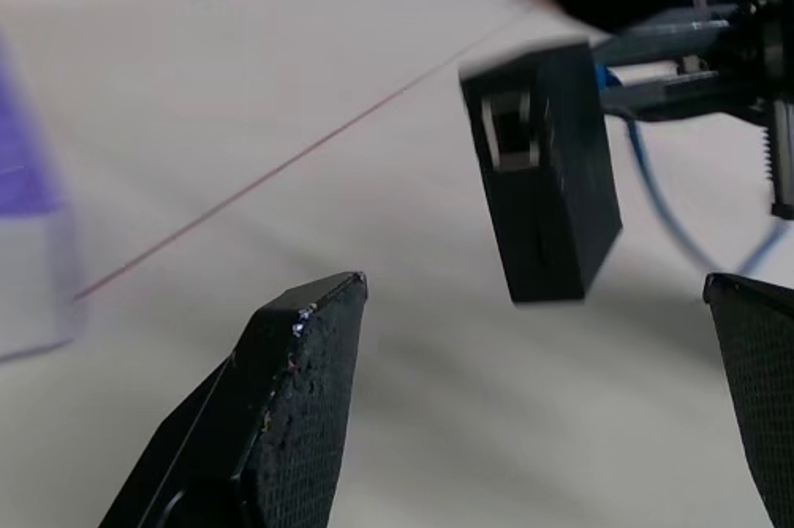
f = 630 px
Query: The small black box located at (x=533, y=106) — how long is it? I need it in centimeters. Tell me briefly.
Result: The estimate for the length of the small black box located at (x=533, y=106) is 5.7 centimetres.
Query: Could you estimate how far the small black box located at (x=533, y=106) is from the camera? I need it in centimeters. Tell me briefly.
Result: In camera coordinates, the small black box located at (x=533, y=106) has a depth of 13.5 centimetres.
